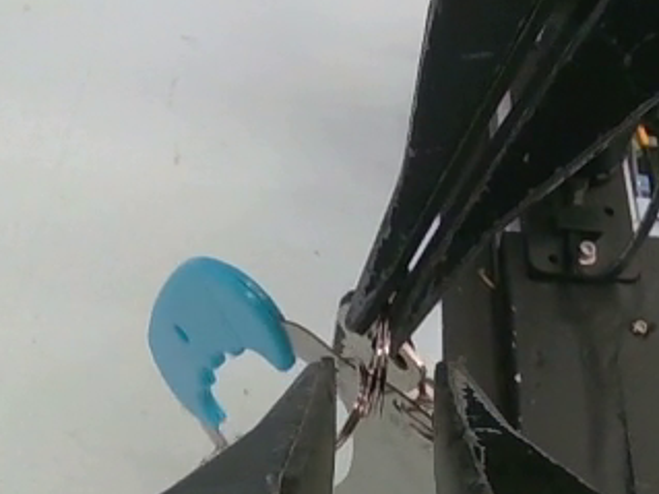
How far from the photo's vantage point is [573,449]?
417 millimetres

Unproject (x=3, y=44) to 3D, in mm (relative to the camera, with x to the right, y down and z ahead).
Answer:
(-215, -134, 558)

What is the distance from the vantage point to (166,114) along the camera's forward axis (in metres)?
0.533

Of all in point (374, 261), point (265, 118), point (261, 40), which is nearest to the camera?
point (374, 261)

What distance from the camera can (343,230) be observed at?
19.36 inches

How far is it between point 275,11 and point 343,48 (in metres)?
0.059

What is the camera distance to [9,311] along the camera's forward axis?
17.55 inches

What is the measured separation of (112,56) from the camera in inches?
22.04

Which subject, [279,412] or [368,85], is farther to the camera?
[368,85]

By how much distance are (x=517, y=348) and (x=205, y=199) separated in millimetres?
206

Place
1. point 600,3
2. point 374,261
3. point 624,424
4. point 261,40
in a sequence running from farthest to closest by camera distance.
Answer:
1. point 261,40
2. point 624,424
3. point 374,261
4. point 600,3

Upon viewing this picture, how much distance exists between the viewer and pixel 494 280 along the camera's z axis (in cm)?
48.5

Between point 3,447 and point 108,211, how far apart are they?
0.149 m

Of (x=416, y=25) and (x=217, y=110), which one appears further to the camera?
(x=416, y=25)

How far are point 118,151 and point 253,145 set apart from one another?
0.270ft

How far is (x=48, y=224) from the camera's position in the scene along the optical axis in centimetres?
47.9

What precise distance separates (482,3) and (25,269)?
39.1cm

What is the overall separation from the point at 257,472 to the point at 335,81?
49.0 cm

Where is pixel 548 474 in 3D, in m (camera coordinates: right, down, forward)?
(0.026, 0.027, 0.091)

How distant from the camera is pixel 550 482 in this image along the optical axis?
0.288 feet

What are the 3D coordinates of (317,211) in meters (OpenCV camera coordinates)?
(-0.007, -0.021, 0.499)

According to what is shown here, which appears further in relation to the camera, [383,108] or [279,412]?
[383,108]

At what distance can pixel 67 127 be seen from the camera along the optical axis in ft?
1.709
